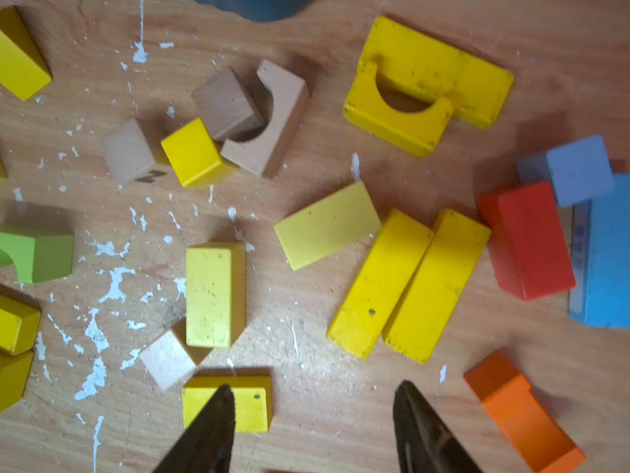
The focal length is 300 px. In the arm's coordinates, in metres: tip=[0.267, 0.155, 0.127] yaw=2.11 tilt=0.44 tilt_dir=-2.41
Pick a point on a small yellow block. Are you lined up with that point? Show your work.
Small yellow block: at (252, 406)
Where the gripper would land: (334, 301)
Offset right in the picture ≈ -0.055 m
Offset up in the picture ≈ -0.065 m
Picture right, in the arm's axes = (cos(yaw), sin(yaw)) = (cos(2.11), sin(2.11)) = (-0.513, 0.858)
Picture up, in the arm's axes = (-sin(yaw), cos(yaw)) = (-0.858, -0.513)
Move = offset right × picture right + offset up × picture up = -0.055 × (-0.513, 0.858) + (-0.065) × (-0.858, -0.513) = (0.084, -0.014) m
Goal = tip + move = (0.267, 0.155) + (0.084, -0.014) = (0.351, 0.141) m
Length of the move = √(0.084² + (-0.014)²) = 0.085 m
Lined up (within 0.02 m)? 0.085 ≥ 0.02, so no
